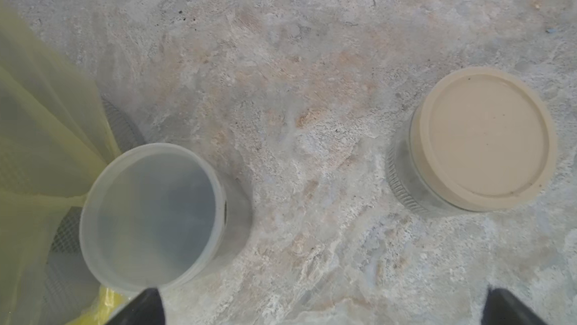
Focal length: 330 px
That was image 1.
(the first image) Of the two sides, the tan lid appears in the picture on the right.
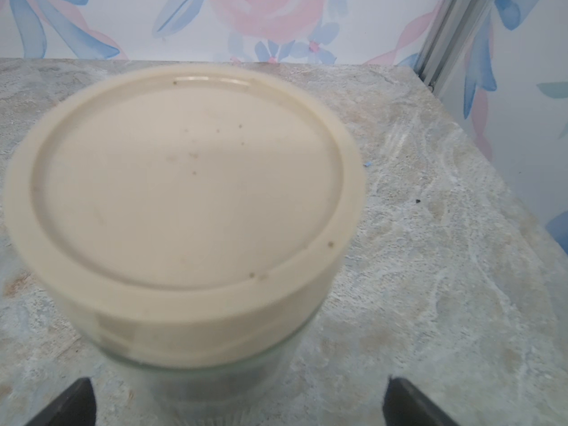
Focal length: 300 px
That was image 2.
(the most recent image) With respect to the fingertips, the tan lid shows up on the left side of the frame.
